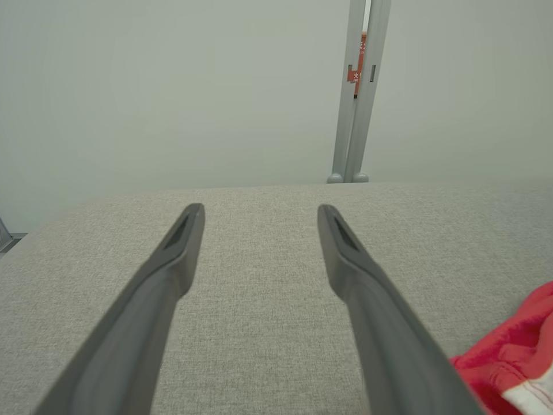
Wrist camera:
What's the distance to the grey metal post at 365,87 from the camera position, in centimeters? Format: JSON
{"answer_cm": 63.8}
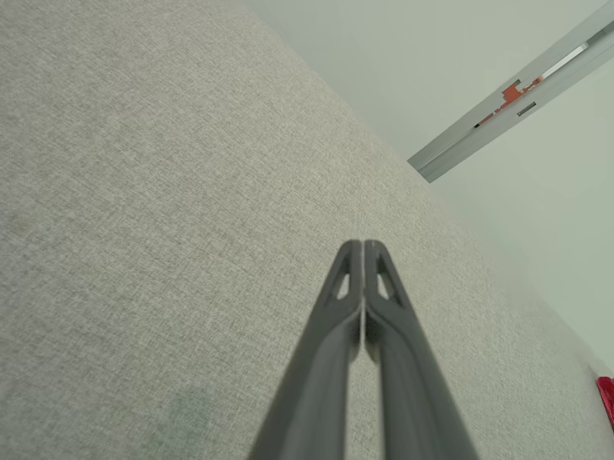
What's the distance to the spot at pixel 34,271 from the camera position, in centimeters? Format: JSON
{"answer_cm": 15.2}
